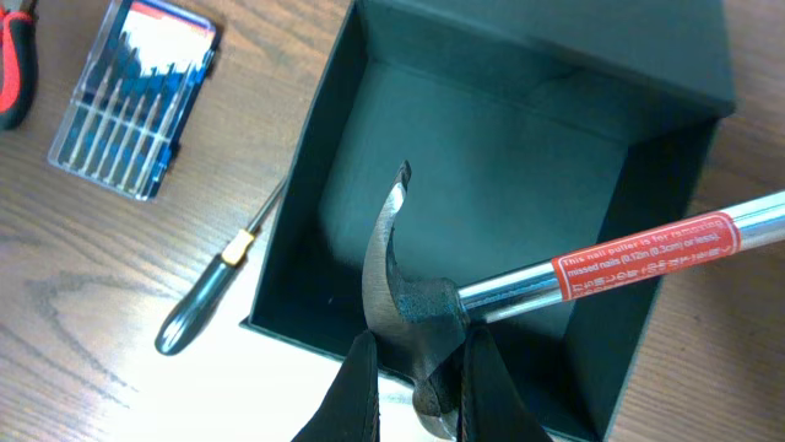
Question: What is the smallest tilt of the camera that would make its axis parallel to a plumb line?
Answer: Roughly 0 deg.

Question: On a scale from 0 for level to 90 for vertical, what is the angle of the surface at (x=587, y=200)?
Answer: Roughly 0 deg.

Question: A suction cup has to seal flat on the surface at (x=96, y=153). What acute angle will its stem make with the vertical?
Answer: Roughly 6 deg.

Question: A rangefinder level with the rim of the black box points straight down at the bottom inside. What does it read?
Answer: Roughly 8cm.

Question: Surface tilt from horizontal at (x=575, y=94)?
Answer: Roughly 88 deg.

